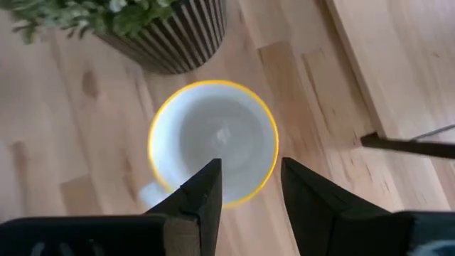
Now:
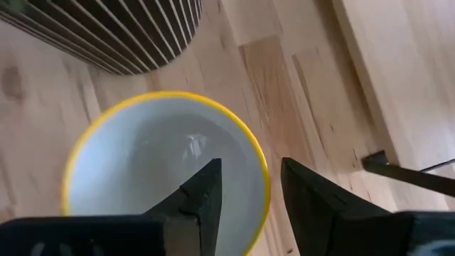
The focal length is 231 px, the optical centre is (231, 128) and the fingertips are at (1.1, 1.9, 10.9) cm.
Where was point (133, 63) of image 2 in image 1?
[178, 65]
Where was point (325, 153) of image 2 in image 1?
[330, 133]
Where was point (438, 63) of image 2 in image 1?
[418, 60]
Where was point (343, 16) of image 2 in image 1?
[338, 21]
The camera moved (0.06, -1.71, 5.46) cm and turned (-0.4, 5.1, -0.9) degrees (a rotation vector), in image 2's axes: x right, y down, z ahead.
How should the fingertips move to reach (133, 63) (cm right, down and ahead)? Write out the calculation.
Match in image 1: (178, 65)
Lens distortion: small
Without the rotation = (178, 65) rotated by (0.4, -5.1, 0.9) degrees = (157, 61)
Shift in x = 157 − 133 = 24 px
Pixels from centre = 157 − 231 = -74 px
Depth = (focal length × move right − pixels from centre × move ahead) / shift = (231 × 0.06 − (-74) × 5.46) / 24 = (13.86 − (-404.04)) / 24 = 417.9 / 24 = 17.4 cm
Right of the camera = (x − centre x) × depth / focal length = (133 − 231) × 17.4 / 231 = -7.4 cm
Down from the camera = (y − centre y) × depth / focal length = (63 − 128) × 17.4 / 231 = -4.9 cm
From the fingertips = (right, down, depth) − fingertips = (-7.4, -4.9, 17.4) − (1.1, 1.9, 10.9) = (-8.5, -6.8, 6.5) cm
Is that point where the fingertips would close? no
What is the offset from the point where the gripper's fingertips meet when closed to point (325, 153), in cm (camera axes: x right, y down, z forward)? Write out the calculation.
Match in image 1: (330, 133)
Lens distortion: small
Without the rotation = (330, 133) rotated by (0.4, -5.1, 0.9) degrees = (306, 133)
Shift in y = 133 − 153 = -20 px
Pixels from centre = 133 − 128 = 5 px
Depth = (focal length × move down − pixels from centre × move ahead) / shift = (231 × (-1.71) − 5 × 5.46) / (-20) = (-395.01 − 27.3) / (-20) = -422.31 / (-20) = 21.1 cm
Right of the camera = (x − centre x) × depth / focal length = (325 − 231) × 21.1 / 231 = 8.6 cm
Down from the camera = (y − centre y) × depth / focal length = (153 − 128) × 21.1 / 231 = 2.3 cm
From the fingertips = (right, down, depth) − fingertips = (8.6, 2.3, 21.1) − (1.1, 1.9, 10.9) = (7.5, 0.4, 10.2) cm
Is that point where the fingertips would close? no
